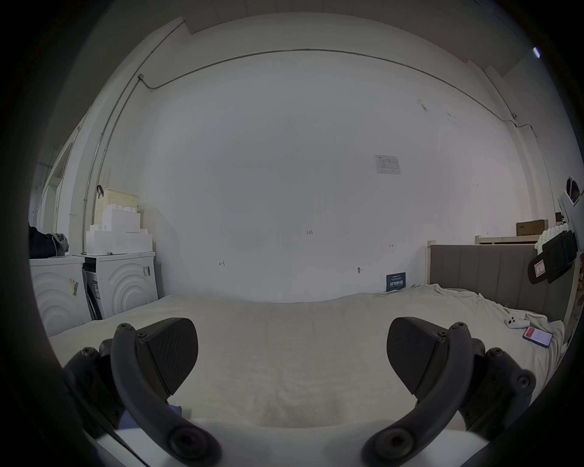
1. The point at (181, 111): how much farther than the point at (357, 363)?
85.6 centimetres
2. I'm trying to tell which is farther from the camera, the point at (385, 297) or the point at (266, 272).
the point at (266, 272)
3. Find the distance between the point at (288, 246) and the camera.
118.0 centimetres
4. Note to self: check how much farther the point at (342, 289) is from the camera than the point at (414, 296).
29.0 centimetres
